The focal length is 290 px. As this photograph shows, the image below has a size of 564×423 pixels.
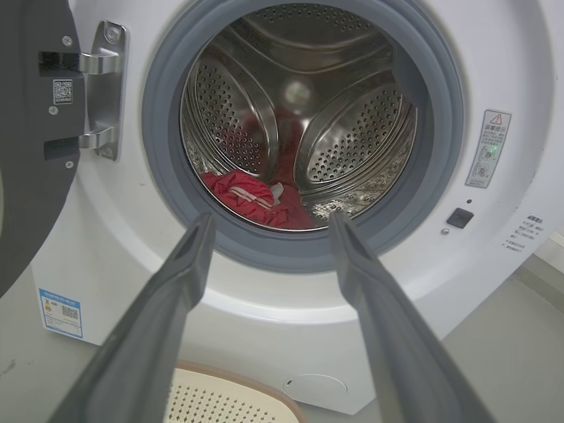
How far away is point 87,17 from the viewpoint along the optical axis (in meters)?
0.240

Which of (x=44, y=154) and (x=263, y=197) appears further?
(x=263, y=197)

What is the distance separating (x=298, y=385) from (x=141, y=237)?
0.370m

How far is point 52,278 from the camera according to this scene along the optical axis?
1.333 feet

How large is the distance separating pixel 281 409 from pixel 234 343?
0.377ft

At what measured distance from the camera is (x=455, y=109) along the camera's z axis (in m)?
0.269

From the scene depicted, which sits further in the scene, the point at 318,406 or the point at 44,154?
the point at 318,406

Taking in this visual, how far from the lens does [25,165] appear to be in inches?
8.92

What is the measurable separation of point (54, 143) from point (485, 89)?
1.278 ft

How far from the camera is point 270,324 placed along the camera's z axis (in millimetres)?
421

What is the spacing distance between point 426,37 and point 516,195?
7.38 inches

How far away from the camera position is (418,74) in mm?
283

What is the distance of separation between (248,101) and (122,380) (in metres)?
0.653

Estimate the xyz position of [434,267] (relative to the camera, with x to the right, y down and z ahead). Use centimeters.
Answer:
(19.1, 7.0, 36.6)

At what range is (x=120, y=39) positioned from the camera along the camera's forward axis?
0.836 feet

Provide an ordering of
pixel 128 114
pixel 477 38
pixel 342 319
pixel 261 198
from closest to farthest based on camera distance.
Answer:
pixel 477 38, pixel 128 114, pixel 342 319, pixel 261 198

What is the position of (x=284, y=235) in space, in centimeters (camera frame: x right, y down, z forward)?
(0.3, 3.6, 44.1)

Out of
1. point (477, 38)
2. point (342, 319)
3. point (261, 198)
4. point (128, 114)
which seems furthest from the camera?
point (261, 198)

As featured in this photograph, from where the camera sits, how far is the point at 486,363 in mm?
830

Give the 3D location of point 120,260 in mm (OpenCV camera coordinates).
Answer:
(-211, 64, 375)

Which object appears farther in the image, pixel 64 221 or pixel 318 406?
pixel 318 406

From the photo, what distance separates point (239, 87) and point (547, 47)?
53.1 cm

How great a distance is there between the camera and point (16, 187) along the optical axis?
227 millimetres
